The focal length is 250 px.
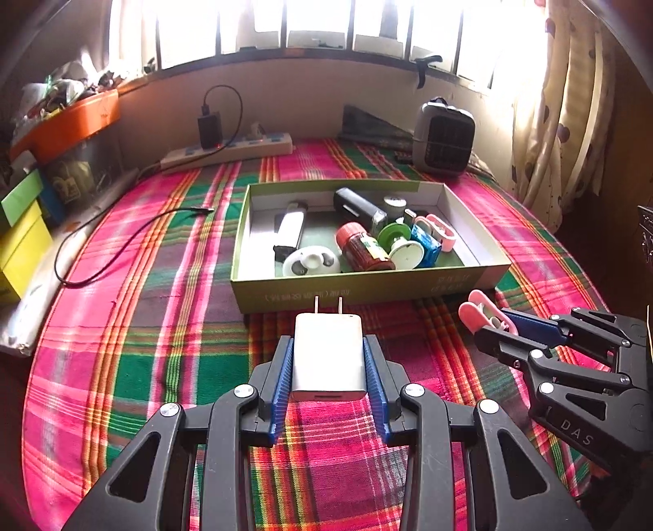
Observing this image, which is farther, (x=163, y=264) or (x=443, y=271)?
(x=163, y=264)

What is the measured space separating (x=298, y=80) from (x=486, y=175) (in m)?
0.457

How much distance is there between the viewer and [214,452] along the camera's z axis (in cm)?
5.0

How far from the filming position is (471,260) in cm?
23.7

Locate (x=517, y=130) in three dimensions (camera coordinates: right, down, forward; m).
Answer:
(0.478, -0.367, 0.408)

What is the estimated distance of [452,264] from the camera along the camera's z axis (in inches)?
9.13

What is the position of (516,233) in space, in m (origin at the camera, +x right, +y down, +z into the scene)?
(0.286, -0.067, 0.294)

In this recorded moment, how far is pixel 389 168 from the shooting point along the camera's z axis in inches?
15.80

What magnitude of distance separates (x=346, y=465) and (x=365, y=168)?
402 mm

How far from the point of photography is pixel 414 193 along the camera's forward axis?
28.8 centimetres

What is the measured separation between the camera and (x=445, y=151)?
1.198 feet

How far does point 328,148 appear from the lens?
457 millimetres

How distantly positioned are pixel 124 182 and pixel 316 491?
1.951 feet

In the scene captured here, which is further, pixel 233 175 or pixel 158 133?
pixel 158 133

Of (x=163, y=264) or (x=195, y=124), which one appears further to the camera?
(x=195, y=124)

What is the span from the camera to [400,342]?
0.565ft

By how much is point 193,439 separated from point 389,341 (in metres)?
0.143

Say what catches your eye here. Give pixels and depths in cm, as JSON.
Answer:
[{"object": "pink-and-green plaid cloth", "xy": [154, 326], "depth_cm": 16.6}, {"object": "white rectangular wall charger", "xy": [328, 356], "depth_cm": 10.6}]
